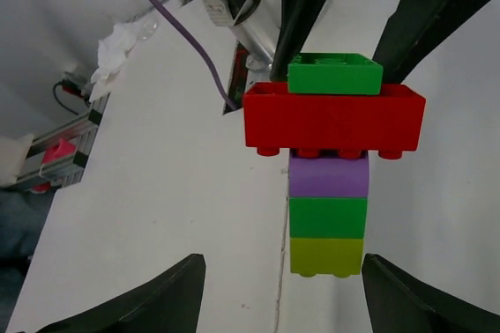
With y measured upward from the image's bottom edge, is the y of the purple brick at (324, 176) less than the y of the lime brick at (338, 257)? Answer: no
Suppose the wrist-camera picture is spun 180 degrees. Of the purple brick at (324, 176) or the lime brick at (338, 257), which ends up closer to the image's top? Answer: the lime brick
